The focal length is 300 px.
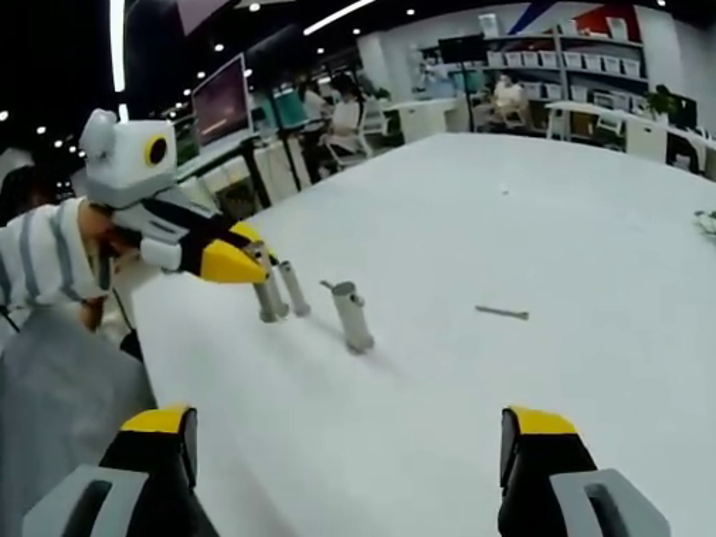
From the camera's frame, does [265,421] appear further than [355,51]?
No

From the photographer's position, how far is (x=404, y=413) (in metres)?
0.195

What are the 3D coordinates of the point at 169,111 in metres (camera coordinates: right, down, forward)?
(-3.203, -2.787, 3.931)

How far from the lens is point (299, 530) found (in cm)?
13.0

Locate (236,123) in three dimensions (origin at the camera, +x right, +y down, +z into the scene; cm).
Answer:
(-33.0, -40.4, 71.4)

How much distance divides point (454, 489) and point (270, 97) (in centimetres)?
215.6

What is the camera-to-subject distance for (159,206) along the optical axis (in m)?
0.215

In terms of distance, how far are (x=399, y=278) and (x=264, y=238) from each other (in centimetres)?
30.0

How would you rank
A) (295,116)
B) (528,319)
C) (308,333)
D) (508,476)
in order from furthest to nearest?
1. (295,116)
2. (308,333)
3. (528,319)
4. (508,476)

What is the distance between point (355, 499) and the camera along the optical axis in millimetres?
146

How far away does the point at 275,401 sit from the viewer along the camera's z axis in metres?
0.225

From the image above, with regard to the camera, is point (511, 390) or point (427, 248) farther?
point (427, 248)

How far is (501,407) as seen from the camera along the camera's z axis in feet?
0.583

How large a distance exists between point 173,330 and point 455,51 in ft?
13.750

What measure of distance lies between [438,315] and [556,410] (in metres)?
0.141

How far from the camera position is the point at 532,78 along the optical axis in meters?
3.592

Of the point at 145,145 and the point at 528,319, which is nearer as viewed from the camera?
the point at 145,145

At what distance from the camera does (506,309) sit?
256 mm

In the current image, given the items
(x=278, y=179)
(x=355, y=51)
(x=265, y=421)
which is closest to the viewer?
(x=265, y=421)

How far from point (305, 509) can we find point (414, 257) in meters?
0.296

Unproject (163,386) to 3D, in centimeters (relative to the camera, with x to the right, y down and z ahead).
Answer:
(-20.9, 12.7, 25.7)

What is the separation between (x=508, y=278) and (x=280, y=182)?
2050mm

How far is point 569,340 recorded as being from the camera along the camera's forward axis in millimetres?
204
